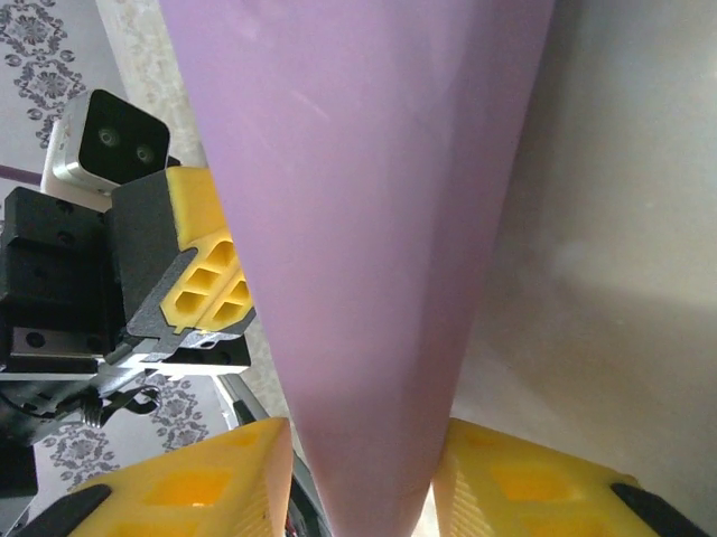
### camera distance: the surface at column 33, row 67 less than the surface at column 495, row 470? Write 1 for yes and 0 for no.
0

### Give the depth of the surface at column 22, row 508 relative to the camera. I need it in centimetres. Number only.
22.0

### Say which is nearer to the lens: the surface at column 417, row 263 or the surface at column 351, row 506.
surface at column 417, row 263

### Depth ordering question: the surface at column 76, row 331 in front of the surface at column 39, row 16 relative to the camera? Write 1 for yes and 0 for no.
1

